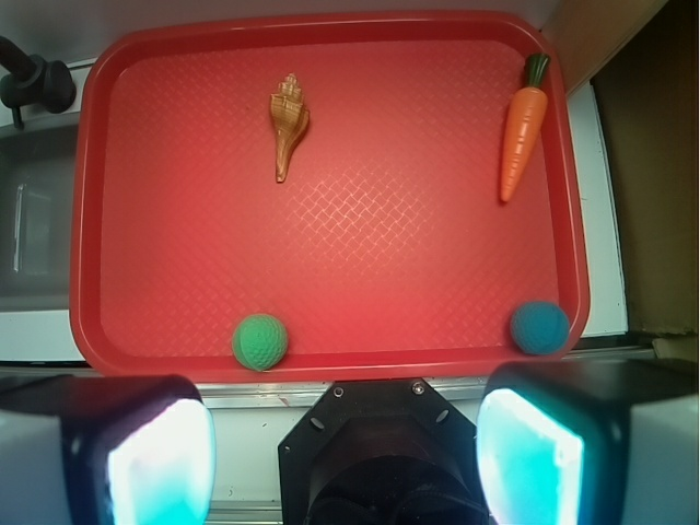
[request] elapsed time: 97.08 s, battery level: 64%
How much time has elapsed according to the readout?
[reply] The elapsed time is 97.08 s.
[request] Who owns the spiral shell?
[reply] Can't tell from the photo
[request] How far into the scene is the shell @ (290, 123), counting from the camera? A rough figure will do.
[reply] About 30 cm
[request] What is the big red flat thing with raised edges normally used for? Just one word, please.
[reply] Carrying
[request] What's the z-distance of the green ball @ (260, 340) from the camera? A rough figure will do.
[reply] About 27 cm
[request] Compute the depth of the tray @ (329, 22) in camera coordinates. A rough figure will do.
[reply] About 31 cm
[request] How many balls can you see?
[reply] Two balls
